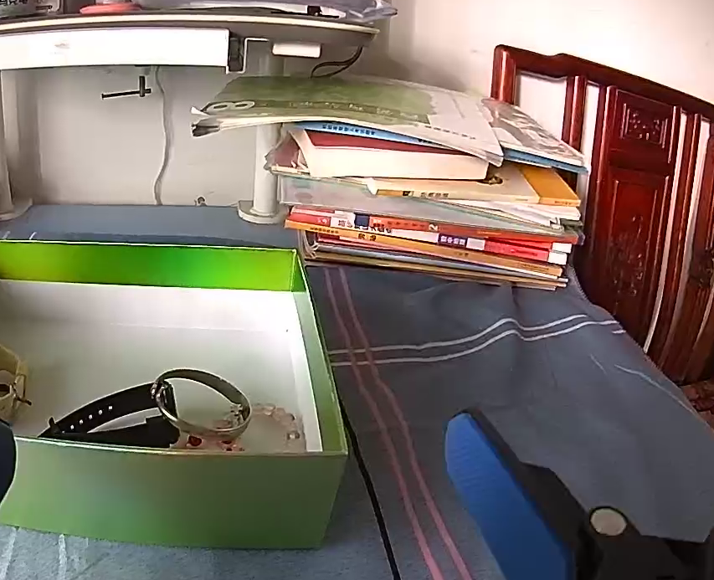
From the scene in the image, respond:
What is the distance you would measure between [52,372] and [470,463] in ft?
1.027

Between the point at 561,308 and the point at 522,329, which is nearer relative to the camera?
the point at 522,329

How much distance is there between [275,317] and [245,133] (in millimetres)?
347

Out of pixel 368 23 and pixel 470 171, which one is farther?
pixel 470 171

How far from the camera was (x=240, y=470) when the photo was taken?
199 millimetres

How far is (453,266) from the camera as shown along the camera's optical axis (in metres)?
0.519

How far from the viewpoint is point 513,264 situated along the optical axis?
20.56 inches

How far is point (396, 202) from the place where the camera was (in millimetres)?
461

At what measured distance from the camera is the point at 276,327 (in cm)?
39.6

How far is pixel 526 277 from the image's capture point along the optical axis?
53.2 cm

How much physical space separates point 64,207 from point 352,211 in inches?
15.79

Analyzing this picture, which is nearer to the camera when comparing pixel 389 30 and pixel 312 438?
pixel 312 438

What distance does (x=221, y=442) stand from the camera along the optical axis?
28.3cm

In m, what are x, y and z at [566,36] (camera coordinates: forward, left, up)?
(0.692, -0.349, 0.379)

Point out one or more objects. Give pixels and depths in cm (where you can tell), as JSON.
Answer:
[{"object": "black strap watch", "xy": [108, 416], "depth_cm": 27.4}, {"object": "pale pink bead bracelet", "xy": [271, 424]}, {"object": "green box", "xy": [158, 504], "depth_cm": 20.3}, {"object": "silver bangle", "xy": [204, 395]}, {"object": "thin black cable", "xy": [395, 572]}]

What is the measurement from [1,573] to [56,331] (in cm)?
21.8

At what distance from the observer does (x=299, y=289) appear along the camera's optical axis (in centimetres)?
35.5

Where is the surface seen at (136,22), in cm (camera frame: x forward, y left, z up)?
(31.1, 15.0, 19.5)
